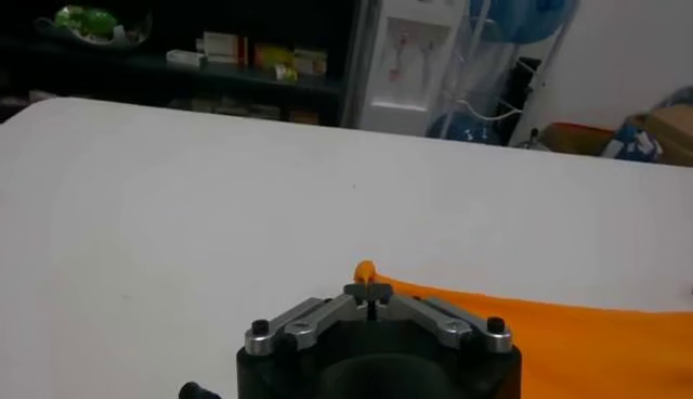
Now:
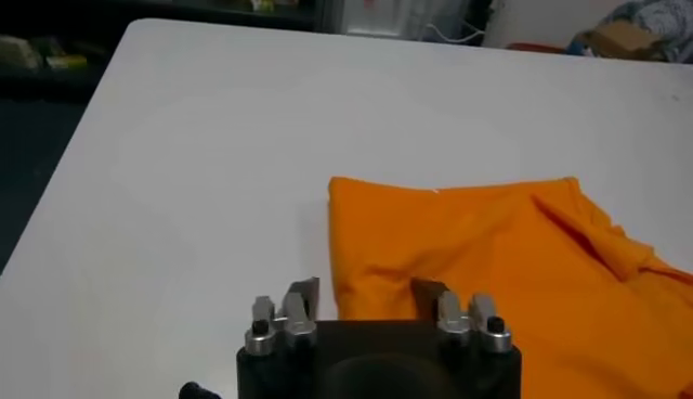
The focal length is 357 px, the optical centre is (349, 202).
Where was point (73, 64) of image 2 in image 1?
hidden
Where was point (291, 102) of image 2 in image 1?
[177, 234]
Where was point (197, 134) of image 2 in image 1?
out of view
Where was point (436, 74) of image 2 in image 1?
[425, 187]
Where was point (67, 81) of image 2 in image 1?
hidden
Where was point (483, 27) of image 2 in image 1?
[520, 106]
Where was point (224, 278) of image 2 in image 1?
out of view
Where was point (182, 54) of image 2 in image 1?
[70, 149]
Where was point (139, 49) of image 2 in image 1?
[13, 139]
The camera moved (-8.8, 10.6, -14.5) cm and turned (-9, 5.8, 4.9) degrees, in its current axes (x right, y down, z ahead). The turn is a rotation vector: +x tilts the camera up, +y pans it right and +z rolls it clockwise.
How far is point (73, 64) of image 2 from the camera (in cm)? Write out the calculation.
Same point in image 1: hidden, so can't triangulate
Depth by eye ≈ 151.4 cm
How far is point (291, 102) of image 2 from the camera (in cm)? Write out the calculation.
Same point in image 1: (177, 234)
Lens distortion: small
With the camera's turn undone = (177, 234) rotated by (9, -5.8, -4.9) degrees = (132, 195)
Parallax in x = 132 − 291 = -159 px
Pixels from centre = 132 − 349 = -217 px
Depth = (focal length × move right − pixels from centre × move ahead) / parallax = (357 × (-8.8) − (-217) × (-14.5)) / (-159) = (-3141.6 − 3146.5) / (-159) = -6288.1 / (-159) = 39.5 cm
